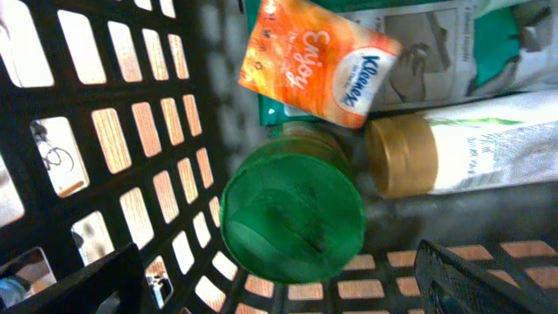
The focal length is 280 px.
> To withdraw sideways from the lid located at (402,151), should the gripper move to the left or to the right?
Left
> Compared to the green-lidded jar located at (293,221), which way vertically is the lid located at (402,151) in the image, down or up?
Up
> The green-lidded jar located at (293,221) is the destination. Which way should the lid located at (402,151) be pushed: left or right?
Left
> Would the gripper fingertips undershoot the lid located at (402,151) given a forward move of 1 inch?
Yes
